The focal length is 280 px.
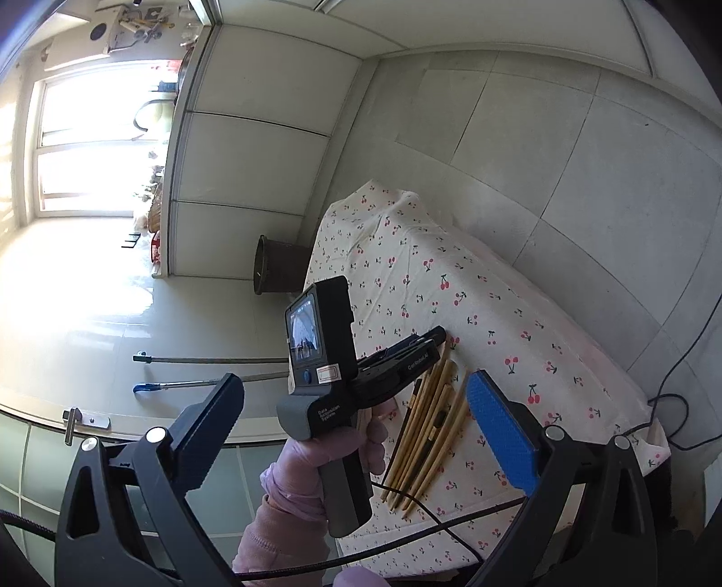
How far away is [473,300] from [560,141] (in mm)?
408

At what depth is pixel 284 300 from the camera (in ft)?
4.536

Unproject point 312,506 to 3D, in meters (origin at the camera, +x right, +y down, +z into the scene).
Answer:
(-0.036, 0.172, 0.181)

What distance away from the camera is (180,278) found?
121.0 cm

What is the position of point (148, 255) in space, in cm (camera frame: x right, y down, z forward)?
(-117.2, -24.1, 123.3)

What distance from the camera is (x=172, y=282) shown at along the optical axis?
116.4 cm

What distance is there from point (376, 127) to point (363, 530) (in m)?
1.231

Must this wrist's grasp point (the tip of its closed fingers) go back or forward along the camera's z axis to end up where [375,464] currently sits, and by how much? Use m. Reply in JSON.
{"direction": "forward", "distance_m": 0.077}

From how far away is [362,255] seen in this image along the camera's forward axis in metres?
0.456

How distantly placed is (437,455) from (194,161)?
125.4cm

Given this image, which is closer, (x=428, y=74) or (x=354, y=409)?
(x=354, y=409)

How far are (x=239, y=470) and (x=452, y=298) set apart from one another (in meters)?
0.684

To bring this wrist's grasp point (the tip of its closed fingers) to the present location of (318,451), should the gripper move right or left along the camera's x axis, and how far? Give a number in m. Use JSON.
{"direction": "left", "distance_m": 0.027}

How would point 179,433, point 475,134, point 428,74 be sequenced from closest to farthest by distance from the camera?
point 179,433 → point 475,134 → point 428,74

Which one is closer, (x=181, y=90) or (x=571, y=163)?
(x=571, y=163)

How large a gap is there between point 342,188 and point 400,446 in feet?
3.510

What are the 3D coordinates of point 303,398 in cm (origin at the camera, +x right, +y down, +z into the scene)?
(-3.8, 7.1, 18.7)

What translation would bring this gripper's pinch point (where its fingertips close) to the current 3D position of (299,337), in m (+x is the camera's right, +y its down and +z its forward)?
(-0.049, -0.003, 0.103)

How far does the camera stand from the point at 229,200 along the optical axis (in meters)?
1.097

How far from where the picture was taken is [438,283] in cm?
30.6

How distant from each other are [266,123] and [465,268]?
106.5cm

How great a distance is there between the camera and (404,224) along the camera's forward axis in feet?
1.246

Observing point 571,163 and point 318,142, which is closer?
point 571,163

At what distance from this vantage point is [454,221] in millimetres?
611

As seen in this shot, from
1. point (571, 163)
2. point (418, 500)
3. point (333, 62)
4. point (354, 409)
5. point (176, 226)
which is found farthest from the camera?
point (176, 226)

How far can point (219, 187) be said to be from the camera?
1.039 m

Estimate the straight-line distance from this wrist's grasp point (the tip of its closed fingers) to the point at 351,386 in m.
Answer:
0.062
